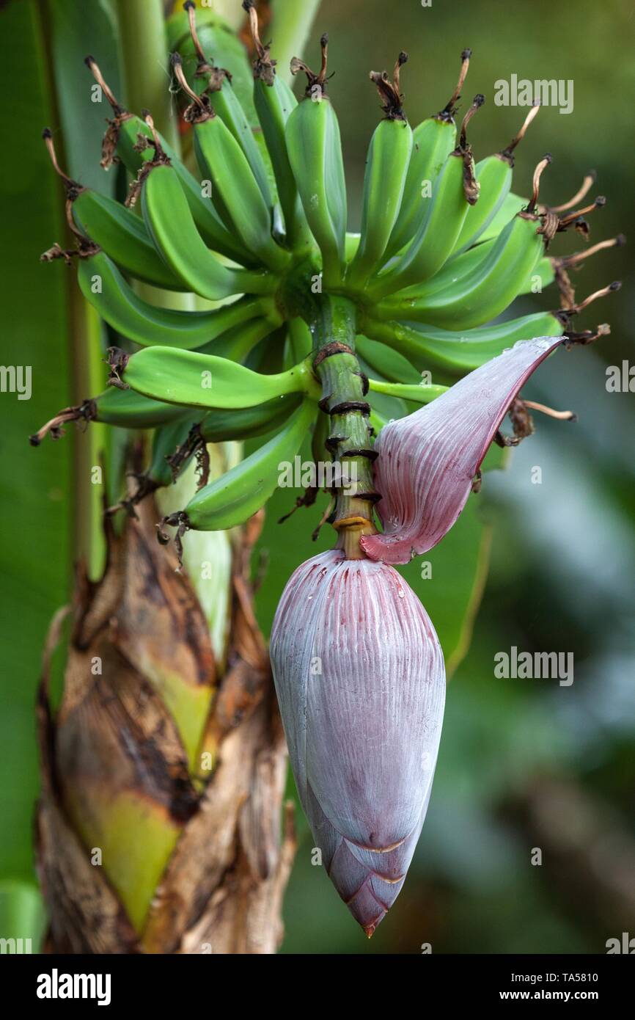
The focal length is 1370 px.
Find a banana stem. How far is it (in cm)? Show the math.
Pixel: (344, 416)
Edges: (327, 294), (362, 557)
Apparent size = √((362 − 327)² + (557 − 294)²) = 265 px
True size ≈ 15.2 cm
Distance = focal length × true size / apparent size = 1370 × 15.2 / 265 = 78.6 cm
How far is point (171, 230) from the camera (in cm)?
84.5
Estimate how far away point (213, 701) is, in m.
1.03
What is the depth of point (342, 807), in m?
0.73
